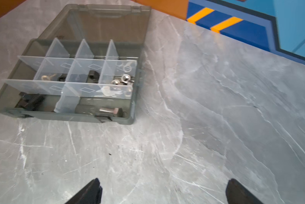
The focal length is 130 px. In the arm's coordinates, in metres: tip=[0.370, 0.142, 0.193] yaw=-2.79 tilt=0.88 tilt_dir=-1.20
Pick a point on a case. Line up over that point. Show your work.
Case: pixel (72, 117)
Spot straight below the gripper: (163, 177)
Error right in the image ≈ -0.192 m
Error up in the image ≈ 0.108 m
Image right, in the arm's axes = (cos(yaw), sin(yaw)) = (cos(-2.79), sin(-2.79)) = (-0.939, -0.344)
Image up, in the arm's axes = (-sin(yaw), cos(yaw)) = (0.344, -0.939)
Move = error right × image right + error up × image up = -0.192 × (-0.939, -0.344) + 0.108 × (0.344, -0.939) = (0.217, -0.035) m
Goal = tip + move = (0.370, 0.142) + (0.217, -0.035) = (0.587, 0.107) m
Distance to move = √(0.217² + (-0.035)²) = 0.220 m
Lined up to begin with (within 0.02 m)? 0.220 ≥ 0.02, so no
